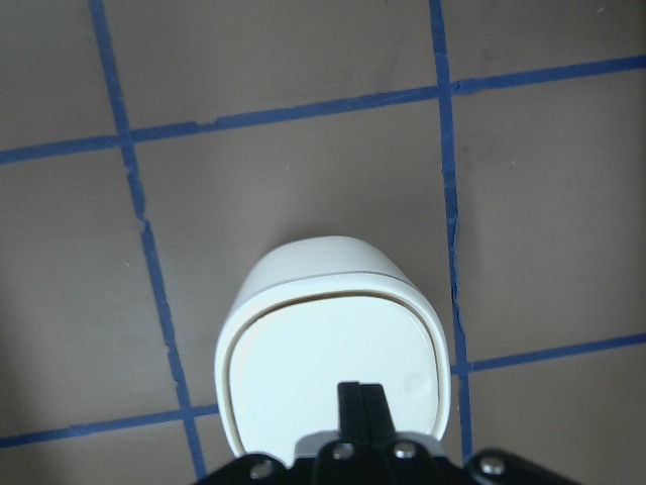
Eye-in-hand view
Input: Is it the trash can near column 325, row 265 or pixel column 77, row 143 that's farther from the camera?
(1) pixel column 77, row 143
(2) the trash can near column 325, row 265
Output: (1) pixel column 77, row 143
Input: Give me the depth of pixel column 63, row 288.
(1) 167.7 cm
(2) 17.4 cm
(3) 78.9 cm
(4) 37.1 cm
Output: (4) 37.1 cm
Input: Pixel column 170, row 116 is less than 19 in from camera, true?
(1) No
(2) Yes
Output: (2) Yes
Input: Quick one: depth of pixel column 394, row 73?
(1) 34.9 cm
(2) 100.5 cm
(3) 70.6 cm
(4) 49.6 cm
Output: (1) 34.9 cm
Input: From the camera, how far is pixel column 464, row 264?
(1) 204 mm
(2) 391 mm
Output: (2) 391 mm
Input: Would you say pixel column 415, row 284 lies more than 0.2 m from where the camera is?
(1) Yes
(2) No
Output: (1) Yes
